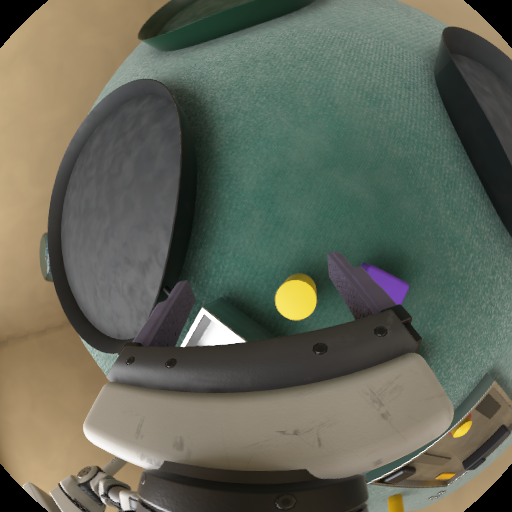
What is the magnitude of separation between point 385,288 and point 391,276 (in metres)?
0.015

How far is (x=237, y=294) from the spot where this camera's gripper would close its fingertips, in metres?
0.132

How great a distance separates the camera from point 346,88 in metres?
0.209

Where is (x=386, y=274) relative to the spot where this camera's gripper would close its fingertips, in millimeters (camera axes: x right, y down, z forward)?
(140, 3, 31)

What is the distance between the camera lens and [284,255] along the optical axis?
254 mm

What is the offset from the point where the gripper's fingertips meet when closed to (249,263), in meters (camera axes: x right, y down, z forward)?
(-0.010, -0.007, 0.116)

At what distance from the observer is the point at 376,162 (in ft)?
0.691

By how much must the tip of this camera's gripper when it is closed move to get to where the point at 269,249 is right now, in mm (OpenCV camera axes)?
(16, -26, 108)

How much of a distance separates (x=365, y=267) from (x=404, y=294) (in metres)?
0.058

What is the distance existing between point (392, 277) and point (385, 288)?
14 millimetres

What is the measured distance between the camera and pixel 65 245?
1.472 feet

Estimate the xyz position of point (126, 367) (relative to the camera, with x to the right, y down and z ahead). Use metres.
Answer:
(-0.050, 0.043, 0.057)

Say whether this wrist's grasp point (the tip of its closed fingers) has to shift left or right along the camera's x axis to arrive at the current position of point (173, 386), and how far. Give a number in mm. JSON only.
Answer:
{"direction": "left", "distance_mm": 27}

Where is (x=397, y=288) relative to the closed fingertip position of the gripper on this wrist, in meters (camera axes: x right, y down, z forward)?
(0.155, 0.018, 0.027)

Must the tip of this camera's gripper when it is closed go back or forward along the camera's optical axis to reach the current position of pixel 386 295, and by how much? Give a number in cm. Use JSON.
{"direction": "back", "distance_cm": 7.0}

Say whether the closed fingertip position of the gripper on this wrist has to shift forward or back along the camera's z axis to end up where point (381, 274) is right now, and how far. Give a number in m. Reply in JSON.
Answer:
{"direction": "forward", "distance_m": 0.032}

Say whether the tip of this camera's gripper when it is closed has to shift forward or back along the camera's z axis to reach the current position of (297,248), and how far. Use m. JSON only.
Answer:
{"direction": "forward", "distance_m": 0.097}

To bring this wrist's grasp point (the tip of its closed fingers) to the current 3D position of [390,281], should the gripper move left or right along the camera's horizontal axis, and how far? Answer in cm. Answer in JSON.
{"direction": "right", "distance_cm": 14.5}

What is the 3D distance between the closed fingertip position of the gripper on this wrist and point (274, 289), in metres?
0.114

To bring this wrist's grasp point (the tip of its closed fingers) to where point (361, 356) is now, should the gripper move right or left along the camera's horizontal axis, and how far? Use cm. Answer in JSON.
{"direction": "right", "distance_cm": 2.9}
